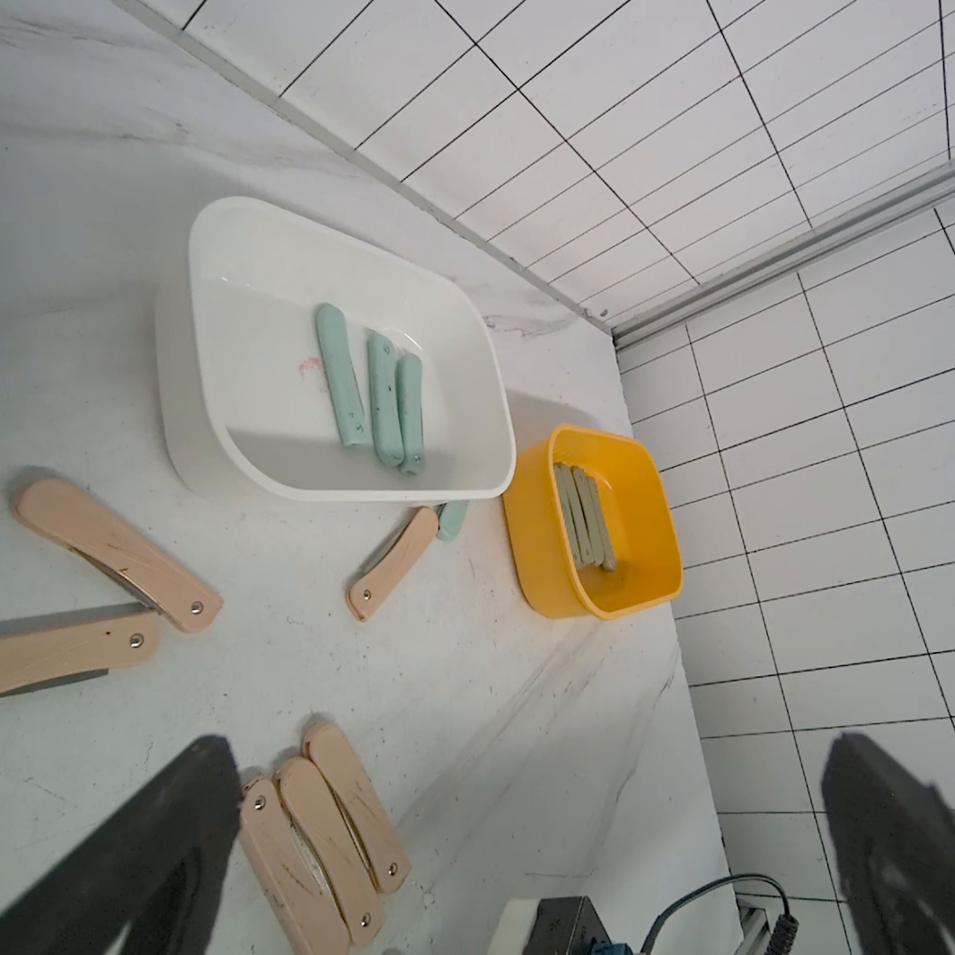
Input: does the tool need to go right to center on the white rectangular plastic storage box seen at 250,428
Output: No.
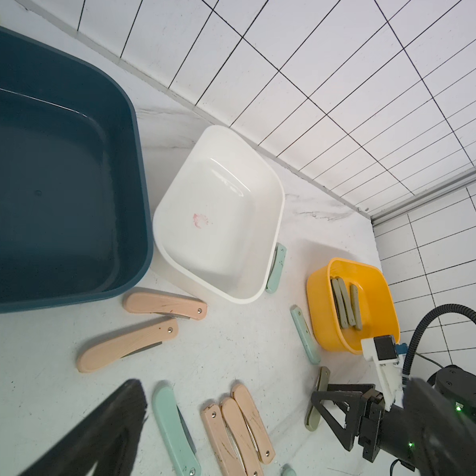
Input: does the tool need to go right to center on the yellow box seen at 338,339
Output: Yes.
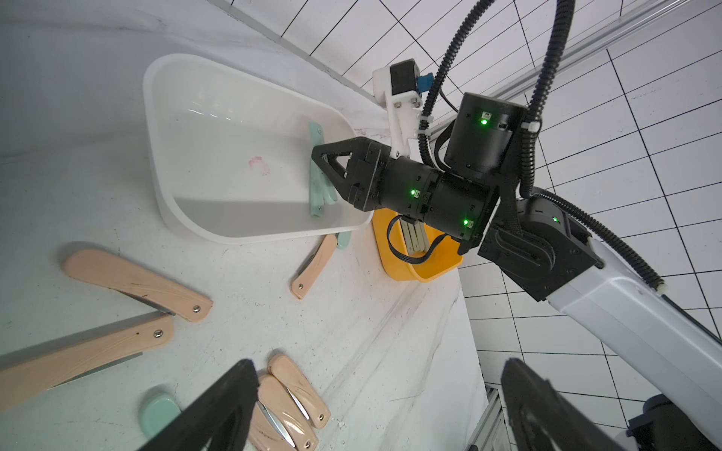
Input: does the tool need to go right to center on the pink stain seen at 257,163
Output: No.
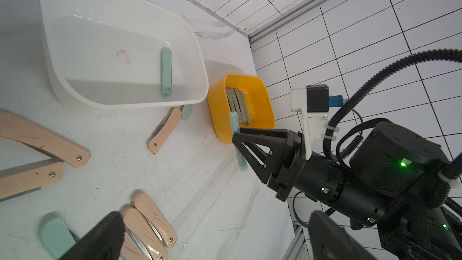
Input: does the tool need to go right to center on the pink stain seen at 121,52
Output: No.
